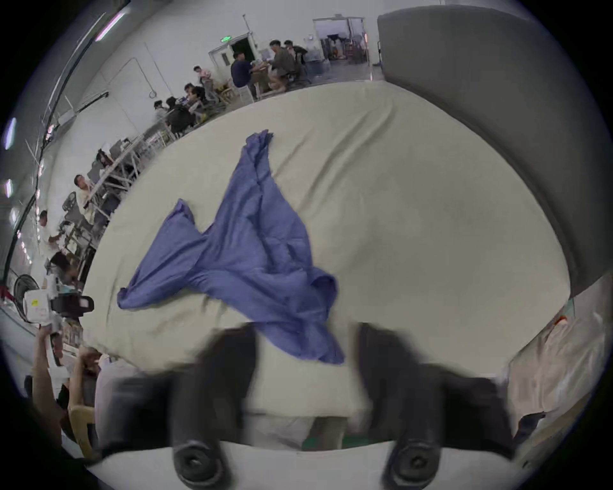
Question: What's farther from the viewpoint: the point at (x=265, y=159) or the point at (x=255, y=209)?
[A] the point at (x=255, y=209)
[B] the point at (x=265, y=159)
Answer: [B]

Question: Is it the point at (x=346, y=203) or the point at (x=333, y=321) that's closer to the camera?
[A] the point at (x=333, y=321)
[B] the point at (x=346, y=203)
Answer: [A]

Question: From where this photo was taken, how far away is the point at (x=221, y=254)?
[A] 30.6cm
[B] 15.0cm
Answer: [A]

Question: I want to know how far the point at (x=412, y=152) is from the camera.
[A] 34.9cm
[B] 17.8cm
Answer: [A]

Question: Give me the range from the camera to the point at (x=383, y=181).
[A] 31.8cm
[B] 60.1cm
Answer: [A]

